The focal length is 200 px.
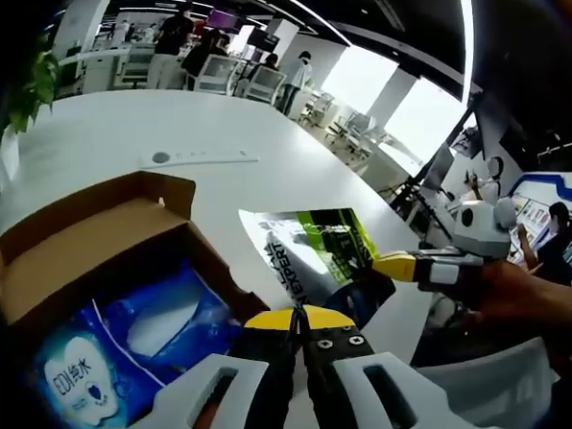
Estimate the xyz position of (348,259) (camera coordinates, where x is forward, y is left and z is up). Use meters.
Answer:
(0.171, -0.055, -0.040)

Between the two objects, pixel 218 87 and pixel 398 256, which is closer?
pixel 398 256

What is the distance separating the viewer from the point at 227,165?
0.439 m

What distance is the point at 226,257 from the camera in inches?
10.88

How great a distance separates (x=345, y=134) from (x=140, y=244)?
4.223m

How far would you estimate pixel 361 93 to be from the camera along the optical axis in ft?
13.821

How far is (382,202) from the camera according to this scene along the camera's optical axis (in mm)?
705

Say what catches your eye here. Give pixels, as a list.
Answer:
- open brown cardboard shoe box (92, 243)

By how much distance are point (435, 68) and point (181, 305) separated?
508.6 centimetres

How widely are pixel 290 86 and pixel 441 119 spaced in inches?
134.07

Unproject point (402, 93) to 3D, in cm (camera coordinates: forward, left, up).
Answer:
(360.2, -269.7, 290.6)

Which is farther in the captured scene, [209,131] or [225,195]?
[209,131]

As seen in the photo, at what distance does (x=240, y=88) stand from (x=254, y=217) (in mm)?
3321

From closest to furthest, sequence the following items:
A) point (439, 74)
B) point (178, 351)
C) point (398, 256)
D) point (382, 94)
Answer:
point (178, 351), point (398, 256), point (439, 74), point (382, 94)

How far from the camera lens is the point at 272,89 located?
2760mm

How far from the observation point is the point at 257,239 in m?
0.134

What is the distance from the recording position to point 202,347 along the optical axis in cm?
13.2

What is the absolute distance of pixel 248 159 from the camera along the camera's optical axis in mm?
494
